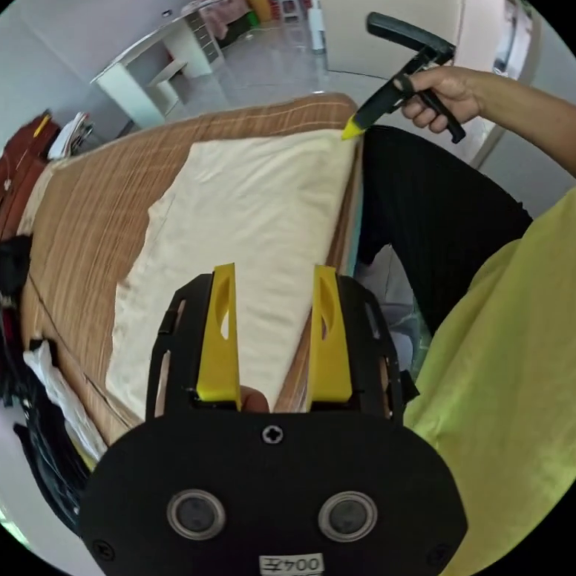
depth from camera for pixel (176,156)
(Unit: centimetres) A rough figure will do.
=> Approximately 56 centimetres.
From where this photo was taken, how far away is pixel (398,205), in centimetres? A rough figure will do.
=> Approximately 37 centimetres.
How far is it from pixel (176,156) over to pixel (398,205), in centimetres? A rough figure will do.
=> Approximately 69 centimetres.
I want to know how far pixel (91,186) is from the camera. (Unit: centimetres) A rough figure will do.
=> Approximately 69 centimetres.
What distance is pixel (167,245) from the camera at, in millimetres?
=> Approximately 471 millimetres.
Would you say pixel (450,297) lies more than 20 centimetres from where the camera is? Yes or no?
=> Yes.
